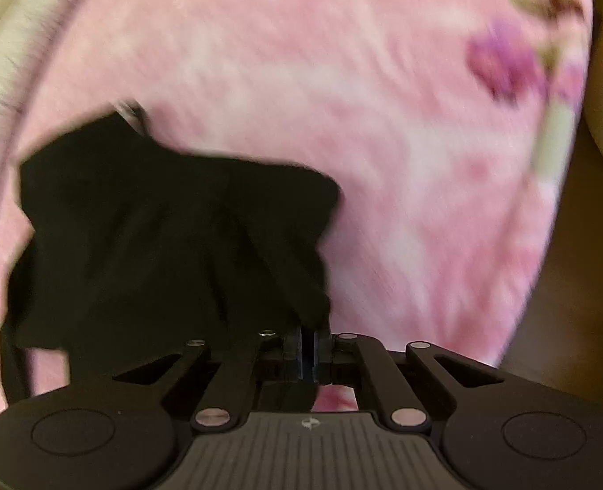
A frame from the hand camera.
**Quick one: depth of pixel <84, 82>?**
It's 0.397m away.

**I want to know how far pixel <262, 111> is from the camera.**
The depth is 0.223m.

**Which of these two is further from the camera: pixel <345, 129>, pixel <410, 338>?**
Pixel <345, 129> is the farther one.

**Tell me if pixel <546, 248> is beyond 0.06m from the camera.**
Yes.

**Pixel <84, 82> and pixel <262, 111>: distance?**
I get 0.403m.

**Please report the distance between the lens and pixel <294, 29>.**
Pixel <294, 29> sits about 0.220m away.

